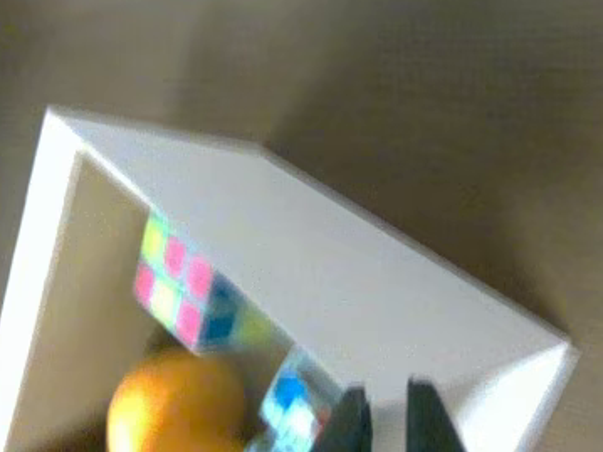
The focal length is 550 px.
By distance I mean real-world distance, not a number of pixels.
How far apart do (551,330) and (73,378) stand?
0.224m

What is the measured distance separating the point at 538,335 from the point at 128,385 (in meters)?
0.186

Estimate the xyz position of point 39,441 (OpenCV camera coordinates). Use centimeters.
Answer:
(-12.5, 10.4, 28.3)

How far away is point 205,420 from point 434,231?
5.37 inches

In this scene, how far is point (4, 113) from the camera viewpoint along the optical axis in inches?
24.45

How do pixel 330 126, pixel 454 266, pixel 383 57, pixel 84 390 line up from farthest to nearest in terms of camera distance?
pixel 84 390 → pixel 330 126 → pixel 383 57 → pixel 454 266

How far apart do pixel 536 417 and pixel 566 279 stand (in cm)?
4.8

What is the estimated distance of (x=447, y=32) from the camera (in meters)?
0.213

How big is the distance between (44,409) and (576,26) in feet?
0.934

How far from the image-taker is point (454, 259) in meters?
0.204

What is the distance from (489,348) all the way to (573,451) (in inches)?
2.05

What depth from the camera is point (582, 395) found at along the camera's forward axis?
165 millimetres

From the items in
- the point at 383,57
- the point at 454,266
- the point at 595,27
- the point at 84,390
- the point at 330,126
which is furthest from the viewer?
the point at 84,390

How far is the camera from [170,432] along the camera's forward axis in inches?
9.79

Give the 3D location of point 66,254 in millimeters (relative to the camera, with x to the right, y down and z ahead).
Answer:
(-100, 12, 250)

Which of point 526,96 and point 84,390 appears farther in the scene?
point 84,390

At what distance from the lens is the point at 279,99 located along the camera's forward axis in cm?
28.7

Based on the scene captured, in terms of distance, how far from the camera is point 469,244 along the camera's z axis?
19.9 cm

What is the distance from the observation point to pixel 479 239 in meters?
0.196

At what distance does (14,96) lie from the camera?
603 millimetres

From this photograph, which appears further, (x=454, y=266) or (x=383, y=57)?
(x=383, y=57)

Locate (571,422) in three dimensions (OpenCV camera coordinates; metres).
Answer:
(0.087, 0.064, 0.167)

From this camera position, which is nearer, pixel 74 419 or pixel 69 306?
pixel 69 306
